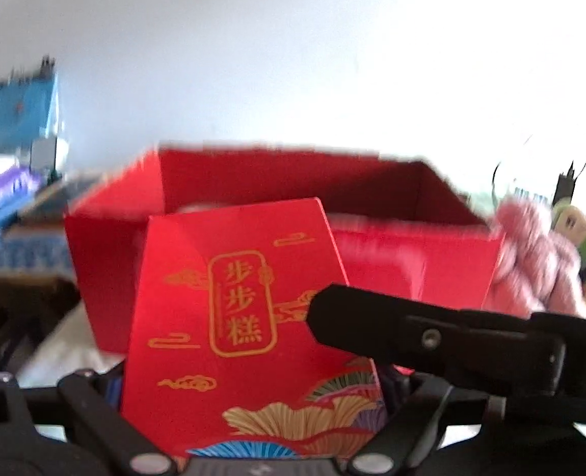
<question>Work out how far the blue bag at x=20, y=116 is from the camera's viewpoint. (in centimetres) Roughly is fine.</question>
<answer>72 centimetres</answer>
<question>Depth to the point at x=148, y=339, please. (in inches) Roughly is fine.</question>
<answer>5 inches</answer>
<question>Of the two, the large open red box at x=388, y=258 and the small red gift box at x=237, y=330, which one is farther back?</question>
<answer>The large open red box</answer>
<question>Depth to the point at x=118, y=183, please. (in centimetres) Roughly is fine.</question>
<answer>30 centimetres</answer>
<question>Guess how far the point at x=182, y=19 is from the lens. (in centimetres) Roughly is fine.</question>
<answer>68 centimetres</answer>
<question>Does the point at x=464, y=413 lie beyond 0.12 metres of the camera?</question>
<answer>Nope</answer>
